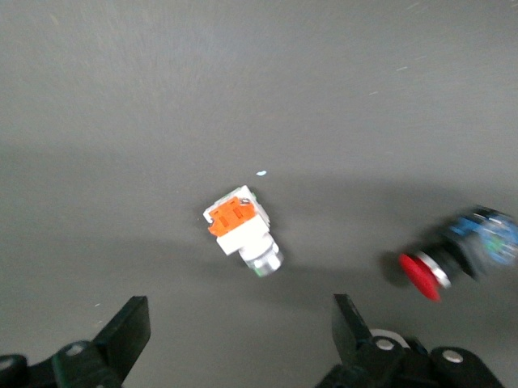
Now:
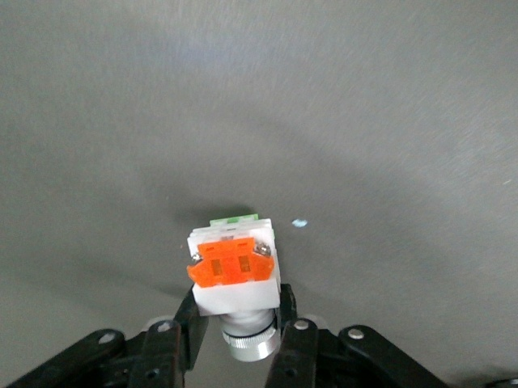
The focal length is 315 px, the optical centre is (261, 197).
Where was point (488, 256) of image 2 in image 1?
[395, 142]
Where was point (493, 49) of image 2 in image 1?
[325, 18]
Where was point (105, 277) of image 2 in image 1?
[160, 260]
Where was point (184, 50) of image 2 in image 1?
[150, 98]
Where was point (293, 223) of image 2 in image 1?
[257, 174]
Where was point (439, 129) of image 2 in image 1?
[319, 76]
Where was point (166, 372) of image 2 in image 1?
on the gripper
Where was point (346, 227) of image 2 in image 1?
[294, 162]
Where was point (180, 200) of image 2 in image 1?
[184, 188]
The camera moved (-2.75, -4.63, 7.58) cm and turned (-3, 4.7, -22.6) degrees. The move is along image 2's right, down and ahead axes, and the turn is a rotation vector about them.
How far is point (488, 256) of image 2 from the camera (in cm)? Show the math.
In image 1: (395, 142)
Lens distortion: small
Corrected for the turn = (395, 142) rotated by (3, -4.7, 22.6) degrees = (380, 177)
Disparity in x = 380 − 488 = -108 px
Pixels from centre = 380 − 261 = 119 px
Depth = (focal length × move right − pixels from centre × move ahead) / disparity = (315 × (-2.75) − 119 × 7.58) / (-108) = (-866.25 − 902.02) / (-108) = -1768.27 / (-108) = 16.4 cm
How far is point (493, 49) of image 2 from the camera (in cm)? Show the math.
In image 1: (325, 18)
Lens distortion: small
Corrected for the turn = (325, 18) rotated by (3, -4.7, 22.6) degrees = (368, 34)
Disparity in x = 368 − 493 = -125 px
Pixels from centre = 368 − 261 = 107 px
Depth = (focal length × move right − pixels from centre × move ahead) / disparity = (315 × (-2.75) − 107 × 7.58) / (-125) = (-866.25 − 811.06) / (-125) = -1677.31 / (-125) = 13.4 cm
